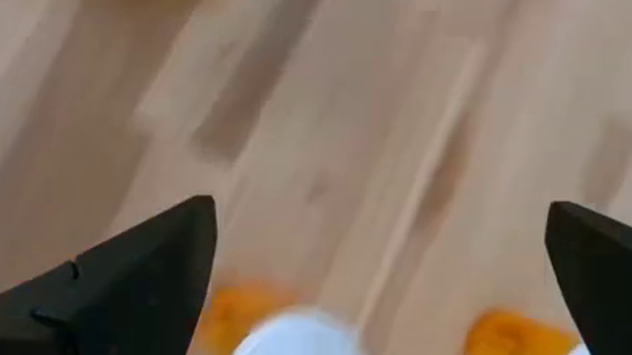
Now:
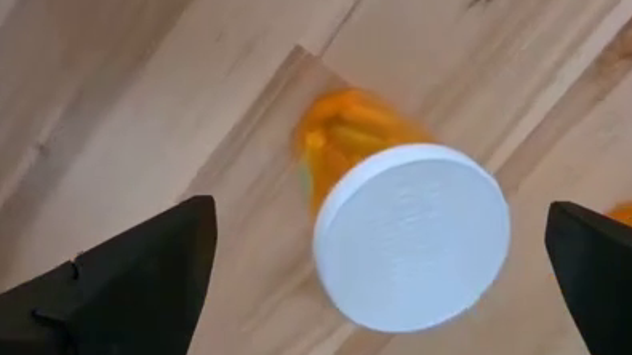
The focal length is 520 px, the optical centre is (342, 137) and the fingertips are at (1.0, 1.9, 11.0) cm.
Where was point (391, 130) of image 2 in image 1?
[274, 307]
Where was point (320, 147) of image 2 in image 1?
[224, 336]
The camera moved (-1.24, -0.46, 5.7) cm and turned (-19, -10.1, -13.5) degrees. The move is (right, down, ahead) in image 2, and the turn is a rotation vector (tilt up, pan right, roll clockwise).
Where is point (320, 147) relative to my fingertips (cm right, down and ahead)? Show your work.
Same point in image 1: (224, 336)
Lens distortion: small, but there's too little parallax to triangulate reliably
Depth by eye ≈ 15.6 cm
Right of the camera = (x − centre x) × depth ÷ focal length = (320 − 342) × 15.6 ÷ 520 = -0.7 cm
Down from the camera = (y − centre y) × depth ÷ focal length = (147 − 137) × 15.6 ÷ 520 = 0.3 cm
Offset = (right, down, depth) − fingertips = (-0.7, 0.3, 15.6) − (1.0, 1.9, 11.0) = (-1.7, -1.6, 4.6) cm
Between the fingers? no
